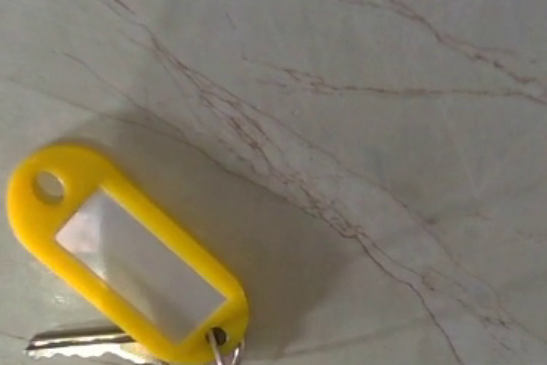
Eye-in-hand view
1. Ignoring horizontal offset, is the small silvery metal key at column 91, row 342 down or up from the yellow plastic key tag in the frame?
down
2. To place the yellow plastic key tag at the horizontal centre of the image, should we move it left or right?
right
